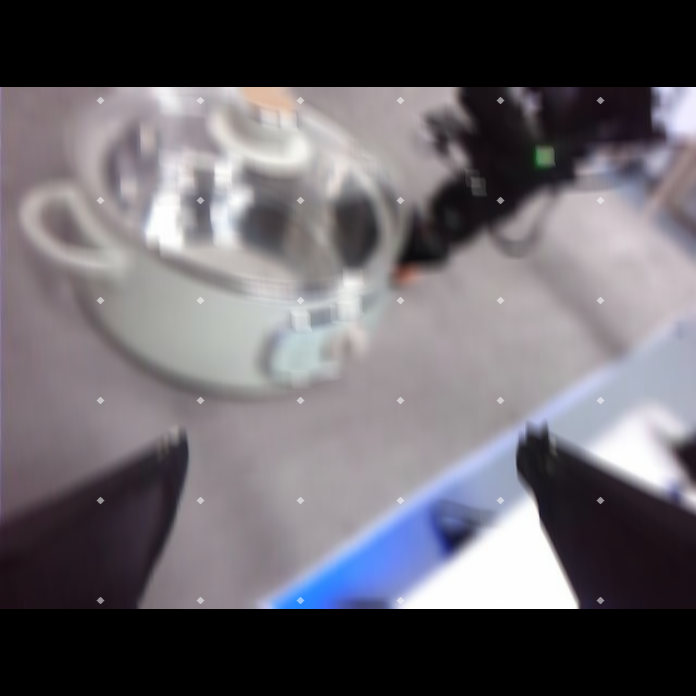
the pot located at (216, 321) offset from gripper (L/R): Left: 0.089 meters.
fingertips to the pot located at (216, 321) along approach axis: 0.186 meters.
